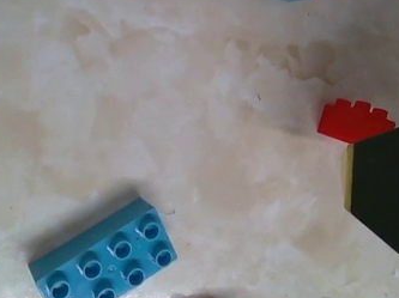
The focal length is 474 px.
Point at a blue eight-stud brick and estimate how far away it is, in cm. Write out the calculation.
Location: (104, 264)
Opposite edges: (85, 231), (124, 295)
Span in pixels = sqrt((124 - 85)^2 + (295 - 231)^2) = 75 px
True span ≈ 3.6 cm
Distance = focal length * true span / span in pixels = 474 * 3.6 / 75 = 22.8 cm
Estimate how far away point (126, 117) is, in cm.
24.3
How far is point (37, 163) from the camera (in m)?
0.223
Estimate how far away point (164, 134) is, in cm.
25.3
